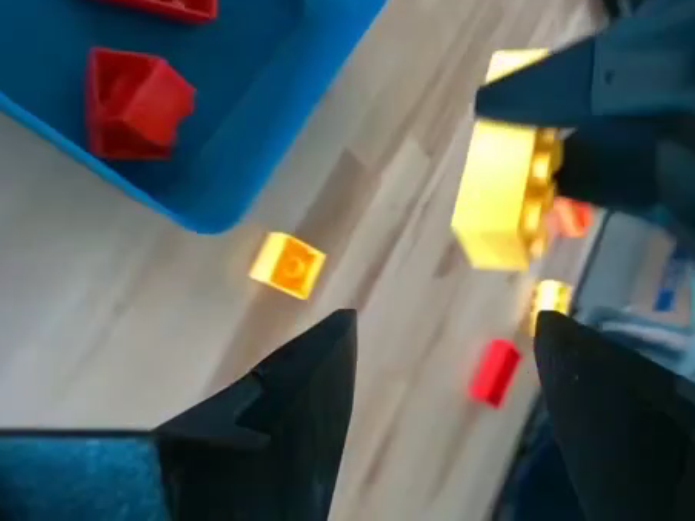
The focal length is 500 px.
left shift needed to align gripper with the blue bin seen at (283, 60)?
yes
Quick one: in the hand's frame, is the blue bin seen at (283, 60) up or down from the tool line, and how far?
In the gripper's own frame, the vertical correction needed to align with the blue bin seen at (283, 60) is 2.4 inches up.
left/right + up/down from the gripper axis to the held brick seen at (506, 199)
That's 0.8 inches to the right and 0.7 inches up.
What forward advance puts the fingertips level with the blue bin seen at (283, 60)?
Close to 9.3 inches.
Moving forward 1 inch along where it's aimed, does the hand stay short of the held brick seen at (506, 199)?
yes
